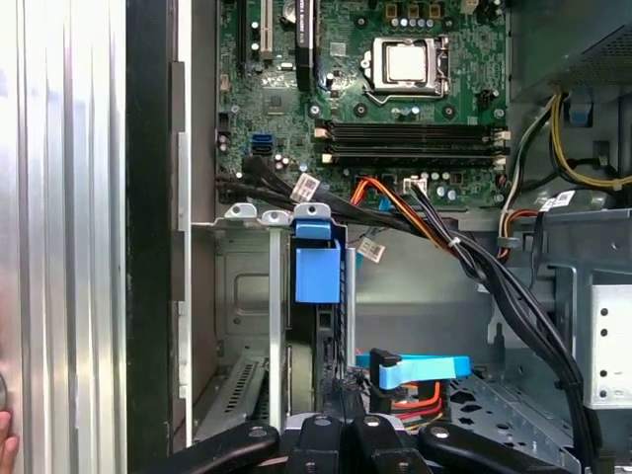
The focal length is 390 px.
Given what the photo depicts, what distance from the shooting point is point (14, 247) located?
33.8 cm

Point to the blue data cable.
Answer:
(414, 370)

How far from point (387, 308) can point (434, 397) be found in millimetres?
166

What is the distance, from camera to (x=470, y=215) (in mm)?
340

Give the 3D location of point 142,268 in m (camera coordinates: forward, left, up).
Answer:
(0.168, 0.075, -0.012)

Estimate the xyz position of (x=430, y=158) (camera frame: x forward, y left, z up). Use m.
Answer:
(0.306, -0.089, 0.065)

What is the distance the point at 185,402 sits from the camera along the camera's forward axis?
0.178m

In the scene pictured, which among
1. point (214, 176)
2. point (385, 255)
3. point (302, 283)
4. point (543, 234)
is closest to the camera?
point (302, 283)

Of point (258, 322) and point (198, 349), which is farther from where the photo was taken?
point (258, 322)

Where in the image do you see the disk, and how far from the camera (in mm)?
[318, 272], 188 mm

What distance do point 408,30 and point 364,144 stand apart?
105mm

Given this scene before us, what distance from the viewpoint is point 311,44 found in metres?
0.258

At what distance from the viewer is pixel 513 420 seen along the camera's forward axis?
0.847 feet

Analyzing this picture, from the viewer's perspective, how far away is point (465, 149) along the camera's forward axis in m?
0.325

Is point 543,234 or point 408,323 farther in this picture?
point 408,323

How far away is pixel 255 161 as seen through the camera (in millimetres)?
279

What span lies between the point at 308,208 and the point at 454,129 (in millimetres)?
196

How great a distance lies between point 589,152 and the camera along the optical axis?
34.5 cm

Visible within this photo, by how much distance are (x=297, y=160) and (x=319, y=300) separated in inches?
6.66
